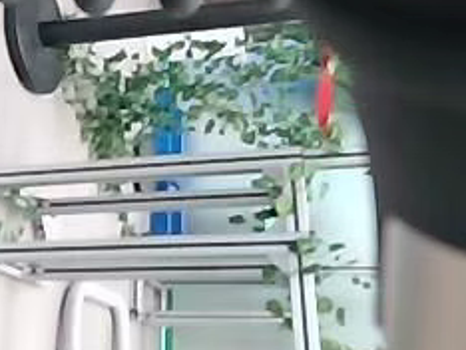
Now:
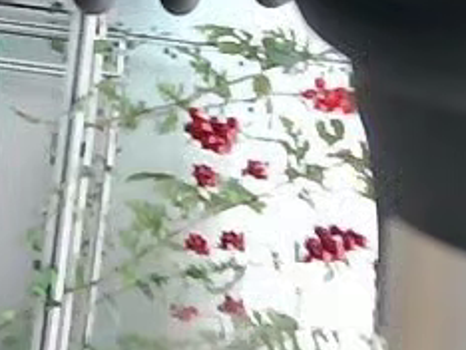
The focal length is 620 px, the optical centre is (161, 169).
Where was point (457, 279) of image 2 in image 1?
on the gripper
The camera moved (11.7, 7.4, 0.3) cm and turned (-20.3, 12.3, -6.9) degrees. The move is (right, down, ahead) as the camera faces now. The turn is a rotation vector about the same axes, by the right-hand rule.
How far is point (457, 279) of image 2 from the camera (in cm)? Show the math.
In image 1: it moves with the camera, so can't triangulate
Depth by eye ≈ 7.4 cm
